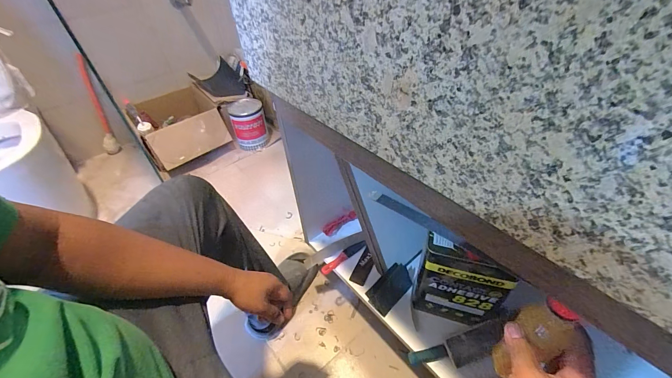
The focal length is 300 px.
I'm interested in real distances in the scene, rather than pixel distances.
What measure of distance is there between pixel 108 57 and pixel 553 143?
198.0cm

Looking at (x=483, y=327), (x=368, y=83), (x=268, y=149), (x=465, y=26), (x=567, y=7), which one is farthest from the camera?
(x=268, y=149)

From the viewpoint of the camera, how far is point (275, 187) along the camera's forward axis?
4.223 ft

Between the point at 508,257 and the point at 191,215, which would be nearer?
the point at 508,257

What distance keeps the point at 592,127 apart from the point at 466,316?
23.15 inches

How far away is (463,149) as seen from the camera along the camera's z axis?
25.2 centimetres

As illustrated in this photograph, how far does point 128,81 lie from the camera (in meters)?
1.57

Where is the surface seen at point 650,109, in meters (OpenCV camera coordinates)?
(0.160, -0.040, 0.152)

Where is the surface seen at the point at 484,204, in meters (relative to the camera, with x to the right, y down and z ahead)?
(0.131, 0.014, 0.263)

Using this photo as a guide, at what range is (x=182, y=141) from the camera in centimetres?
139.0

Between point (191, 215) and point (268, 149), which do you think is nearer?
point (191, 215)

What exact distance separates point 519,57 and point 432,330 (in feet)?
2.15

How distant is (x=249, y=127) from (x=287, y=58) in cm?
116.2

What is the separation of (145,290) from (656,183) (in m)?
0.54

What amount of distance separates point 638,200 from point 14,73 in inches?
63.77

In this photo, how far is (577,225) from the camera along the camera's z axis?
0.21 m

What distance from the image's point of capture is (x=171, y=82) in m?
1.59

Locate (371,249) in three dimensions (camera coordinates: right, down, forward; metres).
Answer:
(0.092, 0.155, 0.762)

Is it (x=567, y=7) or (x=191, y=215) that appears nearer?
(x=567, y=7)

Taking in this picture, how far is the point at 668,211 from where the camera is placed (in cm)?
16.6

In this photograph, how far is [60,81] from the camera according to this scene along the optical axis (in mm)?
1317

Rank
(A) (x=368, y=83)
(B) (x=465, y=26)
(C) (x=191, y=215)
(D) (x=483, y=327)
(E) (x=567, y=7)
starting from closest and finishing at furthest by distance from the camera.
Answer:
(E) (x=567, y=7)
(B) (x=465, y=26)
(A) (x=368, y=83)
(C) (x=191, y=215)
(D) (x=483, y=327)

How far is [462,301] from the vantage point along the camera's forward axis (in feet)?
2.01
